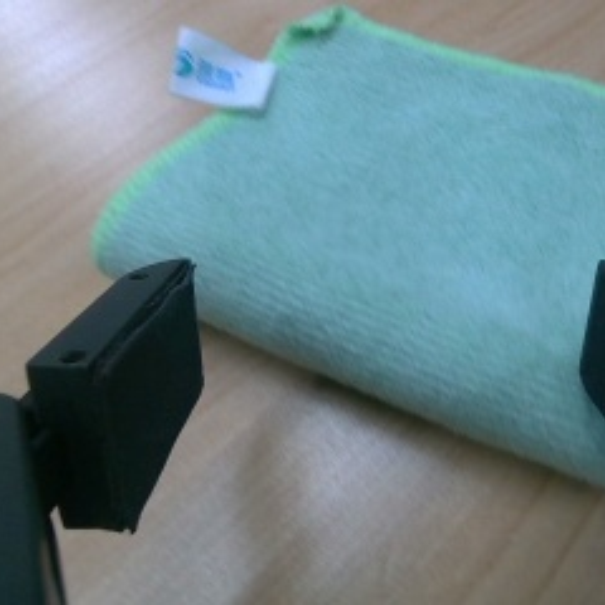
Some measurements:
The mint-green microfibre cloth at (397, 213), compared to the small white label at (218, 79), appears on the right side in the image.
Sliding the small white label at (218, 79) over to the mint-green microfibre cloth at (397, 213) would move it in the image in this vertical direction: down.
